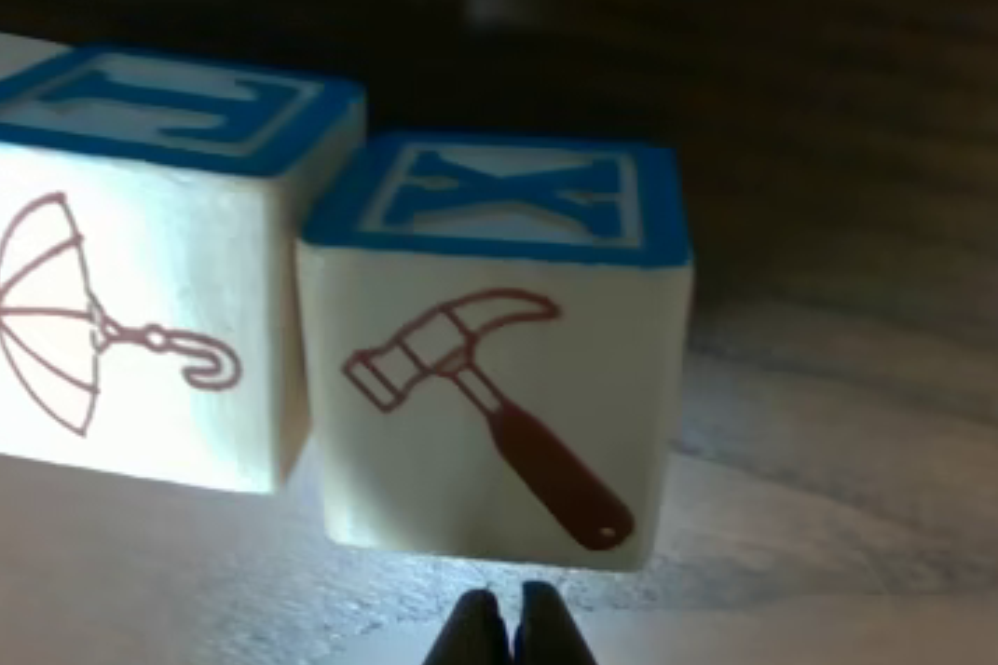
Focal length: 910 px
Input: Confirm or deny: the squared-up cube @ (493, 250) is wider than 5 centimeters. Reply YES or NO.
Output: NO
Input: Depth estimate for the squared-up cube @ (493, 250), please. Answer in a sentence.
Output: The distance from the camera to the squared-up cube @ (493, 250) is 6.8 centimeters.
